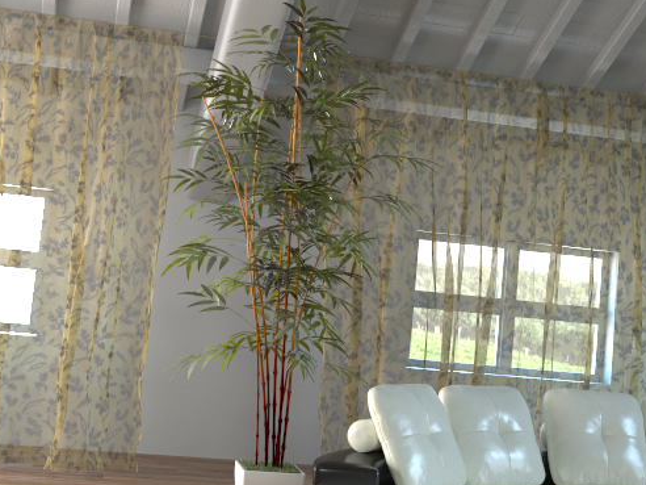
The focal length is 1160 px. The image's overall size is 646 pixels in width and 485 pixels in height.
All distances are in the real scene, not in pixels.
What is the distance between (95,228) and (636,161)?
5.92 m

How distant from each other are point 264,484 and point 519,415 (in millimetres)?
1272

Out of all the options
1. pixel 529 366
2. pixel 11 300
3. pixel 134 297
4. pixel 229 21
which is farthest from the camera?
pixel 11 300

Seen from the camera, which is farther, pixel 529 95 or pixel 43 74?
pixel 43 74

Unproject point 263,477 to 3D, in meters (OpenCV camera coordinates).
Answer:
(-0.28, 1.10, 5.61)

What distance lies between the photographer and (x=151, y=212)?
1328 centimetres

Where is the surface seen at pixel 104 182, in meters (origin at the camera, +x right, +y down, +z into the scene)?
(-2.36, -0.66, 12.57)

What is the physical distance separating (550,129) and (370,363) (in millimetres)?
3172

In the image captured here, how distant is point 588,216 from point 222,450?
20.6 ft

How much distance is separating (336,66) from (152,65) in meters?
7.86

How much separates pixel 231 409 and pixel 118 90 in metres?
6.40

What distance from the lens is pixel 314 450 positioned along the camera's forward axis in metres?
7.81

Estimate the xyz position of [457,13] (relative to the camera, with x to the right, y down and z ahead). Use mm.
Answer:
(808, -1370, 6893)

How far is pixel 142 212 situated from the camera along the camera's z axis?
13.5 meters

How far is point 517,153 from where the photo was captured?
1280 centimetres

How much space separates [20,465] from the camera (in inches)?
264

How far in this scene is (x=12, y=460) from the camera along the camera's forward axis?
42.7 ft

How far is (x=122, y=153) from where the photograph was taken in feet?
43.8

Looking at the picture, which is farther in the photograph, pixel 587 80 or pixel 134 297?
pixel 134 297

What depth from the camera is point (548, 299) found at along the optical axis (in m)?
20.8

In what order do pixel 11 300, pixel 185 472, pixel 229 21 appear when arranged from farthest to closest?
1. pixel 11 300
2. pixel 185 472
3. pixel 229 21

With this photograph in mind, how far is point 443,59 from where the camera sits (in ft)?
23.9
